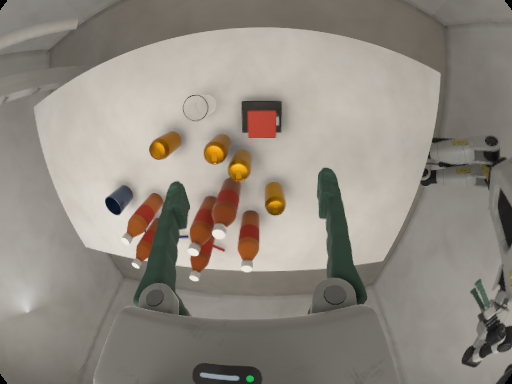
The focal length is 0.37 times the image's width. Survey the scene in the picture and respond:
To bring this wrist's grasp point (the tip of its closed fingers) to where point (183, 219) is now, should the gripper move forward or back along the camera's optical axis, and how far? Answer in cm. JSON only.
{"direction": "back", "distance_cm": 2.9}

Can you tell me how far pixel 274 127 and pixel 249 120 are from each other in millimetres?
55

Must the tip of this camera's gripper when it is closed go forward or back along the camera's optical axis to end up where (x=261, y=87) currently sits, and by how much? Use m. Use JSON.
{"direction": "forward", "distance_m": 0.298}

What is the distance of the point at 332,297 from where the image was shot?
0.200 ft

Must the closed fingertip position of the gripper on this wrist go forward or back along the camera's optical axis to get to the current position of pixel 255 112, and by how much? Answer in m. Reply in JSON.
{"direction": "forward", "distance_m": 0.191}

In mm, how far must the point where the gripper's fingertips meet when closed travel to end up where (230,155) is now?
425

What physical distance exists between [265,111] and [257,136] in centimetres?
5.7

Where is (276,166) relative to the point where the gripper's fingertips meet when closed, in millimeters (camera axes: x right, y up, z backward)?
(70, 78, -419)

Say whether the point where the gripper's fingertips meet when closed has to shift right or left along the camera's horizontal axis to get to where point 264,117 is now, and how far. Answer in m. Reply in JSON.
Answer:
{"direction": "right", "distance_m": 0.023}

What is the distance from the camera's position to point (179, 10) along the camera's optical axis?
0.781 m

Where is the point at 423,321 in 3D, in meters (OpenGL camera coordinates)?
(1.718, -1.328, -1.054)

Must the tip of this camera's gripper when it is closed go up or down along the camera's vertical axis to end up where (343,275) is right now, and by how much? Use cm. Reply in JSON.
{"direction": "down", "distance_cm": 4.0}

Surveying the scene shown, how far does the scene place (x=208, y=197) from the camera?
641 mm

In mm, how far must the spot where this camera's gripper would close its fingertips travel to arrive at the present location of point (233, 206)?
322

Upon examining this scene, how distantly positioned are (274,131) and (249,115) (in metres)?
0.063

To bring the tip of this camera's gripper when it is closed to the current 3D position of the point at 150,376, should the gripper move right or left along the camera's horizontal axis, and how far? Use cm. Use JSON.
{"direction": "left", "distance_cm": 2.6}

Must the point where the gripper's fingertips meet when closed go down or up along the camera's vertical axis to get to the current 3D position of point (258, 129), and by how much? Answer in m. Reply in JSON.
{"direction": "up", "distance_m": 0.130}

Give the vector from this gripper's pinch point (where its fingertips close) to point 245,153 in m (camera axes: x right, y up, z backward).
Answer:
(-0.025, 0.107, -0.354)

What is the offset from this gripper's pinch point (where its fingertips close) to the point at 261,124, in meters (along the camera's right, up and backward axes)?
(0.016, 0.139, -0.204)

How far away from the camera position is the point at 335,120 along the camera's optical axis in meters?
0.512
